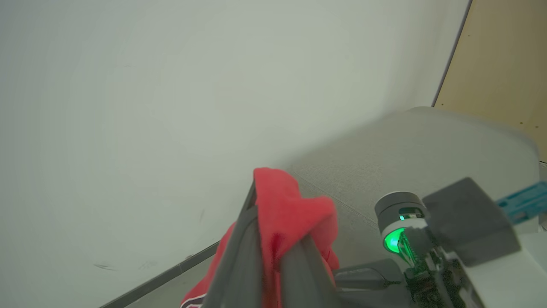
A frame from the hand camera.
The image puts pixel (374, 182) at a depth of 498 millimeters.
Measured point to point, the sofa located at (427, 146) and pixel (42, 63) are 883 millimeters apart.
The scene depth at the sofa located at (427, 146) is 613 millimeters.
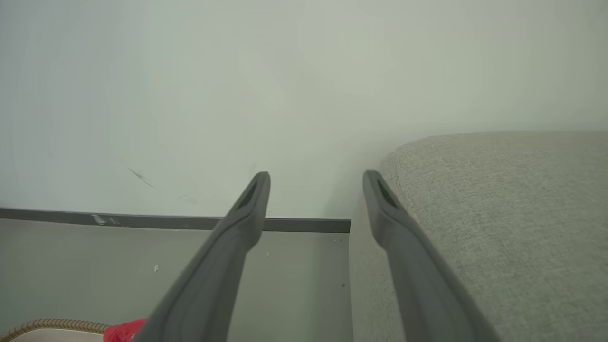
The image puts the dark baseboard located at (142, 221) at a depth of 602 millimeters.
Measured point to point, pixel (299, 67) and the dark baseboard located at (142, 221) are 571 millimeters apart.
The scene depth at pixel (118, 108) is 404 millimeters.
